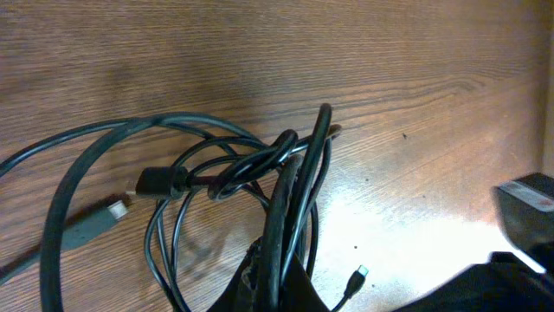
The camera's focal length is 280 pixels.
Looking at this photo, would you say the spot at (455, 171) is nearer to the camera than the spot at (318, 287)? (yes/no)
No
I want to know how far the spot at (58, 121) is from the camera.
Approx. 13.2cm
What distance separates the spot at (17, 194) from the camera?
Approx. 12.6cm
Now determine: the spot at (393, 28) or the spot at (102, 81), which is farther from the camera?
The spot at (393, 28)
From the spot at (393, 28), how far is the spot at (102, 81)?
Approx. 25.9cm
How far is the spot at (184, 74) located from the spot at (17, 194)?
Approx. 9.9cm
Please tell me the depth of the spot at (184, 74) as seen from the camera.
Approx. 16.4cm
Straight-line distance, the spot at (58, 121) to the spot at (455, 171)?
Approx. 43.8cm
